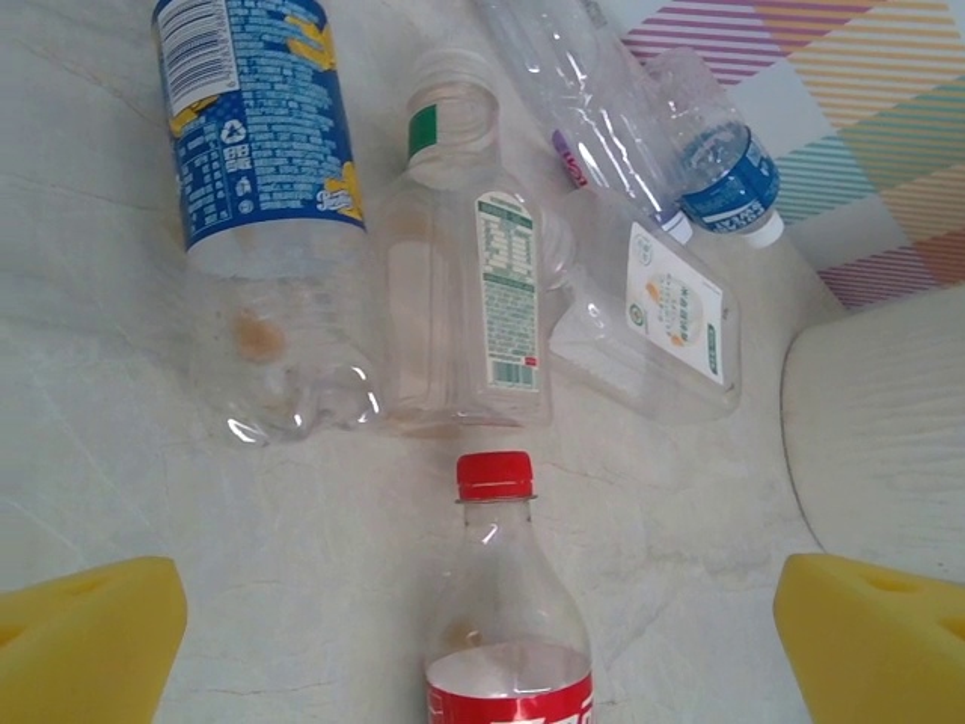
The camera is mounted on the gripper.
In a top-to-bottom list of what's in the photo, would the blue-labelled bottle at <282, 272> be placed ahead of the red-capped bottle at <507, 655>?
Yes.
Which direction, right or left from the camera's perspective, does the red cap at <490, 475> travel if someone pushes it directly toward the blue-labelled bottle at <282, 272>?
Left.
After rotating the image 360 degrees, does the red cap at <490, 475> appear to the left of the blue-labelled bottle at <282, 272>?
No.
